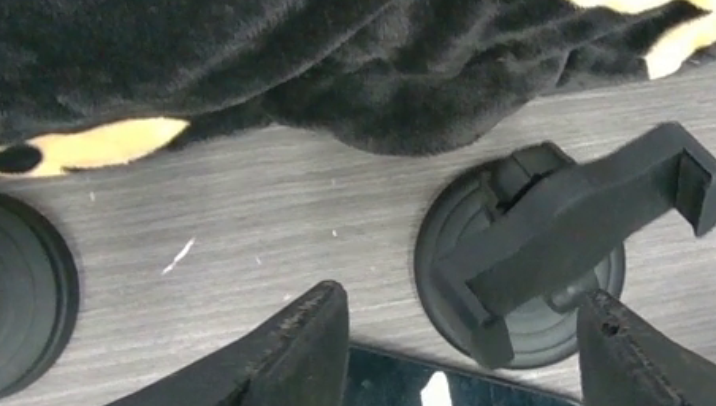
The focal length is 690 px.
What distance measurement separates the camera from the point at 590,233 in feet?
0.540

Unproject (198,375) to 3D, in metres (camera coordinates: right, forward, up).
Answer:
(-0.021, 0.098, -0.024)

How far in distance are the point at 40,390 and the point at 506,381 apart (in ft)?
0.814

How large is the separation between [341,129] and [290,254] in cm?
8.5

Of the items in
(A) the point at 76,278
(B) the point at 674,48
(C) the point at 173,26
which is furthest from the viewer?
(A) the point at 76,278

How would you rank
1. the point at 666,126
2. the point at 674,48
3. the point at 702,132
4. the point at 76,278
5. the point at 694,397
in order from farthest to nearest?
the point at 76,278
the point at 702,132
the point at 674,48
the point at 666,126
the point at 694,397

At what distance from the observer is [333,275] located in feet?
1.233

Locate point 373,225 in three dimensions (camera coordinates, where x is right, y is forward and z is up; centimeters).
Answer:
(0.9, 37.4, -1.2)

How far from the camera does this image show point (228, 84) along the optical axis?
289mm

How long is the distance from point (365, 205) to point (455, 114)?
0.086 metres

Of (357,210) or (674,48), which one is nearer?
(674,48)

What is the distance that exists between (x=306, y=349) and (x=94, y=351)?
31.0cm

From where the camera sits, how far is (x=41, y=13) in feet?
0.807

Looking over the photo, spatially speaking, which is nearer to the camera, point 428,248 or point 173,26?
point 173,26

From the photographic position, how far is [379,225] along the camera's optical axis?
1.226 ft

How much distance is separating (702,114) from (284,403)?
1.092 ft

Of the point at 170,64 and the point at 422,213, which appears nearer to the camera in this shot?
the point at 170,64

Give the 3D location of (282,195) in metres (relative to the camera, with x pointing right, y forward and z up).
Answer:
(-0.039, 0.380, 0.004)

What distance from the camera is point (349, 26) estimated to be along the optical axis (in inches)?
10.12

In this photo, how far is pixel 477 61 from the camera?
1.015ft

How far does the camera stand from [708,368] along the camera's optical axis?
3.58 inches

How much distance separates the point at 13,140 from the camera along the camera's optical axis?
1.058ft

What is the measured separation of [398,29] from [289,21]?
44 millimetres
